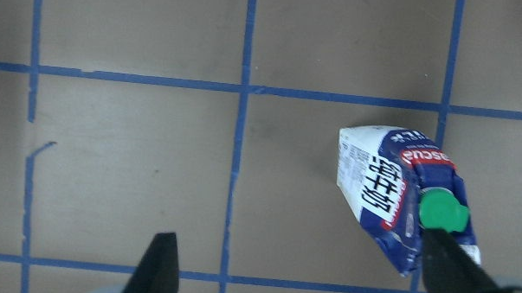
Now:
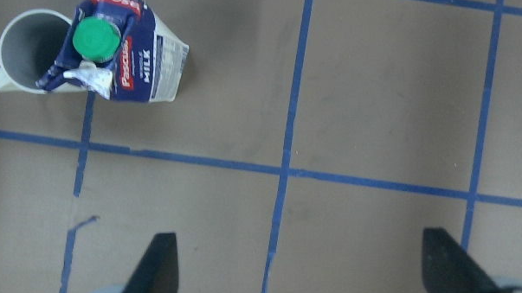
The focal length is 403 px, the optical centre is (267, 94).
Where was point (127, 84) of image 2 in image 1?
moved
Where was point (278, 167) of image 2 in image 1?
[237, 84]
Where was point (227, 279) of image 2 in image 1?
[191, 200]
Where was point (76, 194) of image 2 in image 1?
[31, 120]
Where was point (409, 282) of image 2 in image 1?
hidden
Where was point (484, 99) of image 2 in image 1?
[458, 3]
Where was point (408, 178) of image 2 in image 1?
[375, 91]
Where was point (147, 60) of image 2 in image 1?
moved
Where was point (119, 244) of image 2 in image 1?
[79, 169]
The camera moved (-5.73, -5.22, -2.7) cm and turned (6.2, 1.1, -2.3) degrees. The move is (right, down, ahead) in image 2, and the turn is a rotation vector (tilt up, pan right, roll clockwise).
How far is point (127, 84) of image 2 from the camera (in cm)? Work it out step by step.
Same point in image 1: it moved, so can't triangulate
Depth ≈ 33.6 cm
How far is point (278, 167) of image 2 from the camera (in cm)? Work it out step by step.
Same point in image 1: (237, 84)
Lens distortion: small
Corrected for the turn = (237, 84) rotated by (-6.2, -1.1, 2.3) degrees = (229, 126)
Disparity in x = 229 - 278 = -49 px
Pixels from centre = 229 - 267 = -38 px
Depth = (focal length * move right - pixels from centre * move ahead) / disparity = (403 * (-5.73) - (-38) * (-2.7)) / (-49) = (-2309.19 - 102.6) / (-49) = -2411.79 / (-49) = 49.2 cm
